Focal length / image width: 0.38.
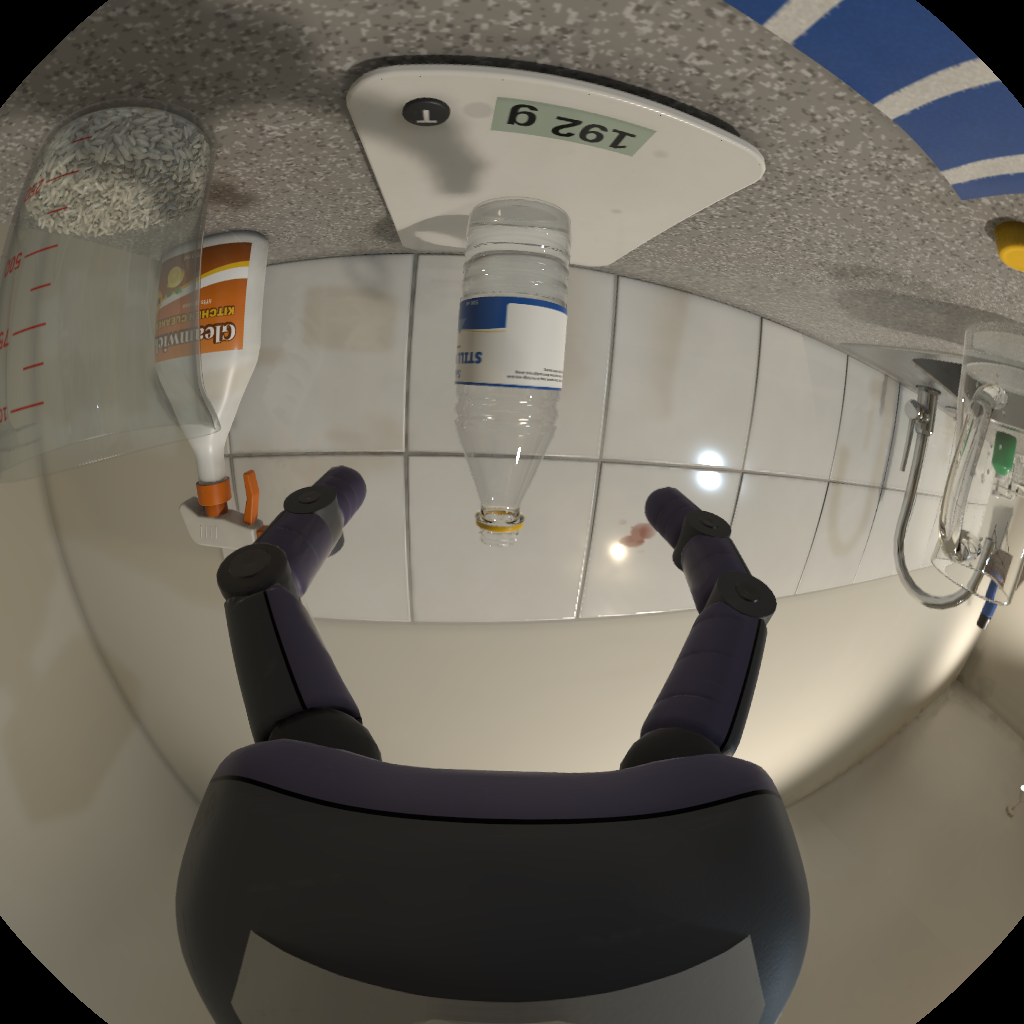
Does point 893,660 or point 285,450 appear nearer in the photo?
point 285,450

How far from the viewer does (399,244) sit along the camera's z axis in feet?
0.95

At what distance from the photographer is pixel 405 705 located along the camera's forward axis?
499mm

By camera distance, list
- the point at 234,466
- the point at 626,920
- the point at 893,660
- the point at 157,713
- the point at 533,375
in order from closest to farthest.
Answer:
the point at 626,920, the point at 533,375, the point at 234,466, the point at 157,713, the point at 893,660

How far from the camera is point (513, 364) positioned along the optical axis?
0.20m

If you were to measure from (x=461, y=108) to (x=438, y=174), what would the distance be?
6.0 centimetres

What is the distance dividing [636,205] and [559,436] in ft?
0.83

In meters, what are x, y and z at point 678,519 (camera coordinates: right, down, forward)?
(0.054, 0.002, 0.120)

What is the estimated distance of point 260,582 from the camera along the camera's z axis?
0.244ft

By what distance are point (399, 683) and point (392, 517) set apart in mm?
243

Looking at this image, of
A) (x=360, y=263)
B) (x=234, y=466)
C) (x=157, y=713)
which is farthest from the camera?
(x=157, y=713)

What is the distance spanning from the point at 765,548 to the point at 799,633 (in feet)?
0.90

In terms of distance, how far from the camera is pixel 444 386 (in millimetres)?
363

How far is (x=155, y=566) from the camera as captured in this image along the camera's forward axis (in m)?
0.38

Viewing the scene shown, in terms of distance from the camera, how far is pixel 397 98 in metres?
0.08

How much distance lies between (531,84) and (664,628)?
577 mm

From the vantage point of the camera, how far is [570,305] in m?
0.35

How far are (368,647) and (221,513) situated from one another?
25.7cm

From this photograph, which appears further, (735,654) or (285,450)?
(285,450)

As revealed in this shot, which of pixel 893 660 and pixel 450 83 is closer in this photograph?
pixel 450 83

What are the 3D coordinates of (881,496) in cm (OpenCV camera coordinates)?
(70.1, -2.9, 51.2)

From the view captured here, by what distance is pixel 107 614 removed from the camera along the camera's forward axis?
38.3cm

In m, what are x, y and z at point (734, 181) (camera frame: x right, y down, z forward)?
(0.099, -0.146, 0.110)
